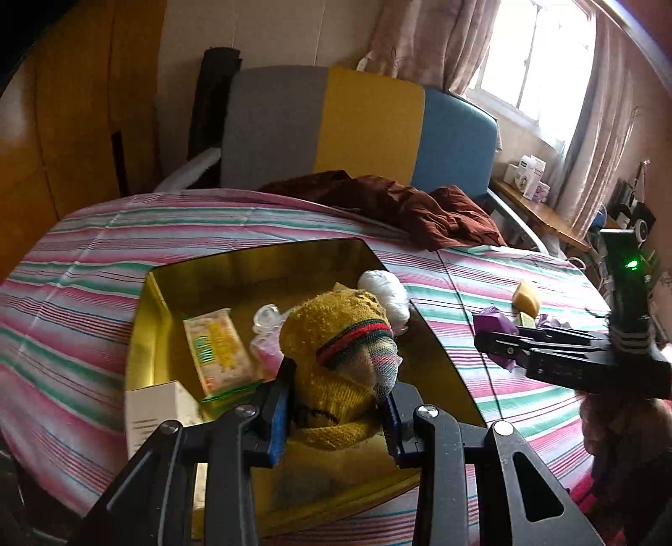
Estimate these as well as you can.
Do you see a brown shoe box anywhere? No
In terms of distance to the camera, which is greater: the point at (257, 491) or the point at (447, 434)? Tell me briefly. The point at (257, 491) is further.
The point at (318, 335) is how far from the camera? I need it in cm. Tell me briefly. The depth is 9 centimetres.
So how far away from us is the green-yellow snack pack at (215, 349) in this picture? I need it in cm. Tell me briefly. Approximately 22 centimetres.
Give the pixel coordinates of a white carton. (159, 416)
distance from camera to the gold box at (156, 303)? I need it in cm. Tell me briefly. Its depth is about 25 centimetres.
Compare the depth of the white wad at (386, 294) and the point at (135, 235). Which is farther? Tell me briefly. The point at (135, 235).
